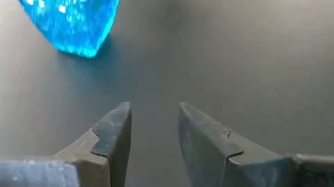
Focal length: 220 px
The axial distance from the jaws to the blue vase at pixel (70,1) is 5.9 cm.
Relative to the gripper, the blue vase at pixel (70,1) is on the left.
